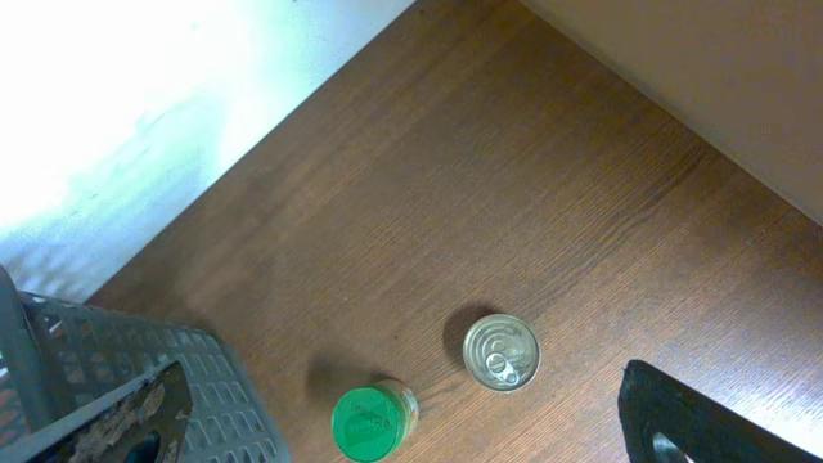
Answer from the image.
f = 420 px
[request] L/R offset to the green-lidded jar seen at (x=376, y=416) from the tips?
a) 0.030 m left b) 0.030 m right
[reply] a)
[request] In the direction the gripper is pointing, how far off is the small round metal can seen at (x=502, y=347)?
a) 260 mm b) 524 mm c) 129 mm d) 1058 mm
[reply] a)
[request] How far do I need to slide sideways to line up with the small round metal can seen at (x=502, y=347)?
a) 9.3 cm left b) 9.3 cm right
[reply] b)
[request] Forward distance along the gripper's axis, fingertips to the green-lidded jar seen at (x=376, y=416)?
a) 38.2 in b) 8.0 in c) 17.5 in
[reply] b)
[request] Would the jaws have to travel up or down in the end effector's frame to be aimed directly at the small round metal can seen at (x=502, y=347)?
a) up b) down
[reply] b)
